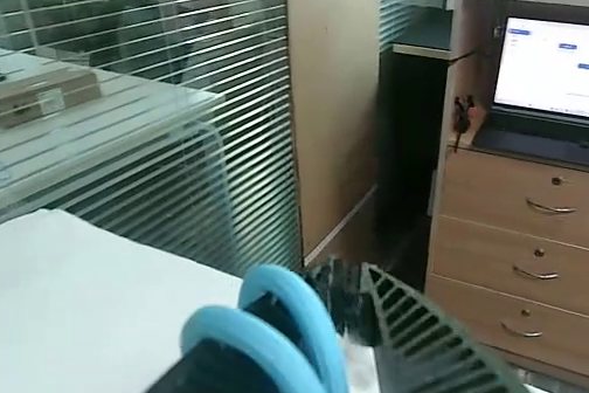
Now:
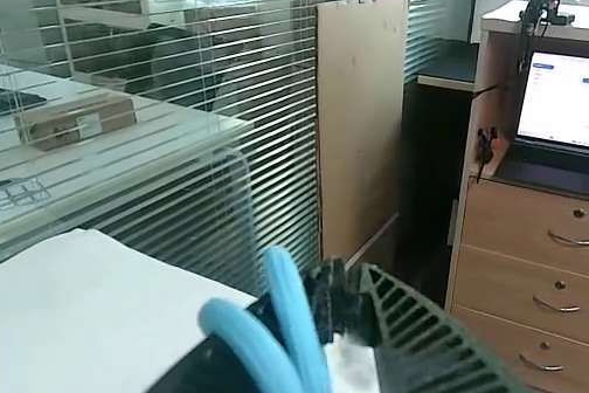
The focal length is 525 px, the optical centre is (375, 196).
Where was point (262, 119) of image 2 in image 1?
[233, 92]
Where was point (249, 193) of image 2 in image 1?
[223, 168]
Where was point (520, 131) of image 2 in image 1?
[497, 99]
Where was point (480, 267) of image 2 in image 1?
[460, 236]
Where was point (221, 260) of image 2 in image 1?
[197, 237]
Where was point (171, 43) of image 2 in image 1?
[134, 12]
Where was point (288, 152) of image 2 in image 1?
[262, 125]
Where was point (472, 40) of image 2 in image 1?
[448, 7]
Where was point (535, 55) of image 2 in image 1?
[511, 20]
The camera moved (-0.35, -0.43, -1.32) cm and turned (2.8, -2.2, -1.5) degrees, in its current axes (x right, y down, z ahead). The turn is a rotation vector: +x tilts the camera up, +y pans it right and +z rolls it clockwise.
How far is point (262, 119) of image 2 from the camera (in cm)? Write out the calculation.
Match in image 1: (233, 92)
Lens distortion: small
Corrected for the turn = (233, 92) rotated by (-2.8, 2.2, 1.5) degrees = (258, 116)
Shift in x = 258 - 262 = -4 px, too small to triangulate
Estimated depth ≈ 102.1 cm
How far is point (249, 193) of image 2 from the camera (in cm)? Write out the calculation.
Match in image 1: (223, 168)
Lens distortion: small
Corrected for the turn = (223, 168) rotated by (-2.8, 2.2, 1.5) degrees = (245, 190)
Shift in x = 245 - 249 = -4 px, too small to triangulate
Estimated depth ≈ 104.0 cm
